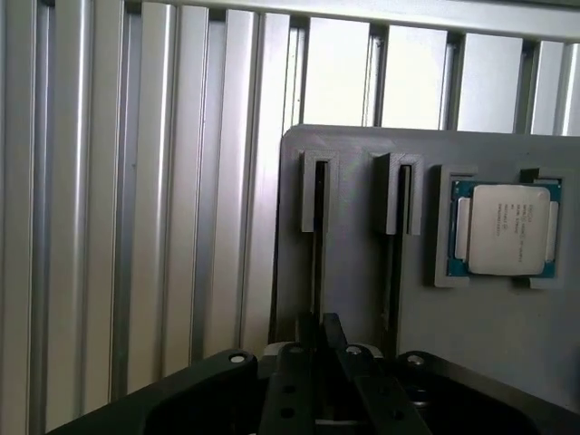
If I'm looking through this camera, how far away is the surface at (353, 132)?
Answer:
0.171 metres
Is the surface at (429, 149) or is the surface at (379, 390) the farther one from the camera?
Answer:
the surface at (429, 149)
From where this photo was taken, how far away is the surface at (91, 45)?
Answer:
0.173 metres
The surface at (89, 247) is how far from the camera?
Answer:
0.178 metres
